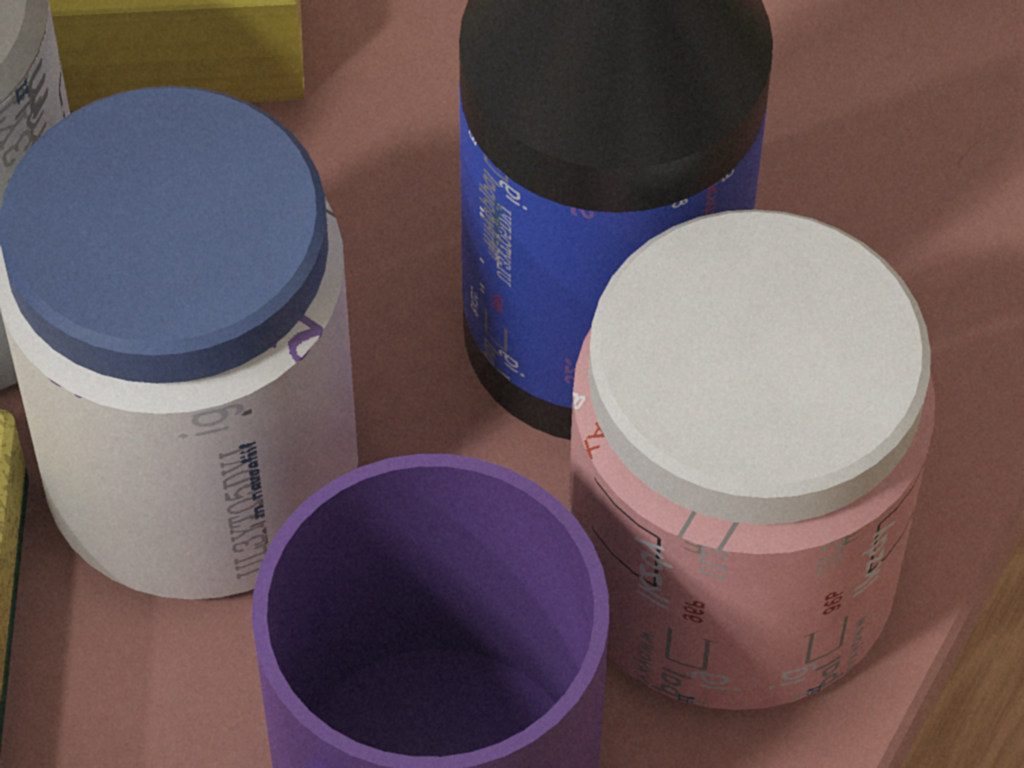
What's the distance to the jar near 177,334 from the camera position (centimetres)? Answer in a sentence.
In camera coordinates, the jar near 177,334 has a depth of 64.3 centimeters.
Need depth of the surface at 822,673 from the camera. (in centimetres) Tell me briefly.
The surface at 822,673 sits 70.7 centimeters from the camera.
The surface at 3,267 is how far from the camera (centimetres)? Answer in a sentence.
The picture puts the surface at 3,267 at a depth of 67.3 centimeters.
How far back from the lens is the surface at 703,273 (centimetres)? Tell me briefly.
The depth of the surface at 703,273 is 66.2 centimeters.
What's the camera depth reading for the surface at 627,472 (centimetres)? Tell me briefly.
The depth of the surface at 627,472 is 65.6 centimeters.
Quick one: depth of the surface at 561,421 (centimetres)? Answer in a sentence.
From the lens, the surface at 561,421 is about 75.0 centimeters away.
